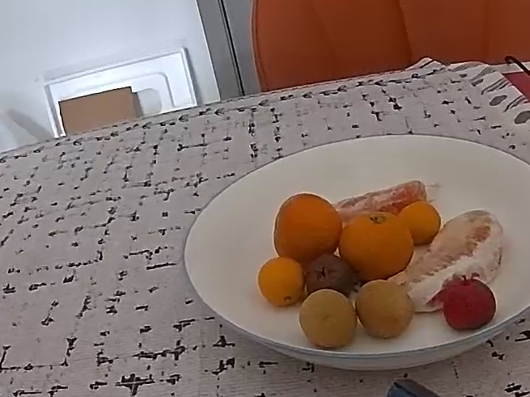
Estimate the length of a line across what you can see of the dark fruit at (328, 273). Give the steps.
Physical span ≈ 2.6 cm
Edges: (305, 272), (356, 276)
Apparent span = √((356 − 305)² + (276 − 272)²) = 51 px
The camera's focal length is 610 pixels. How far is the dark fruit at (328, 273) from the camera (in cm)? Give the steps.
Depth = focal length × physical span ÷ apparent span = 610 × 2.6 ÷ 51 = 31.1 cm
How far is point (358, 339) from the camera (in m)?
0.272
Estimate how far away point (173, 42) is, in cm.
178.3
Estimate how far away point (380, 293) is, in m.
0.265
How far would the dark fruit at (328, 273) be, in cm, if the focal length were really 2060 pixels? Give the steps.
Depth = focal length × physical span ÷ apparent span = 2060 × 2.6 ÷ 51 = 105.0 cm
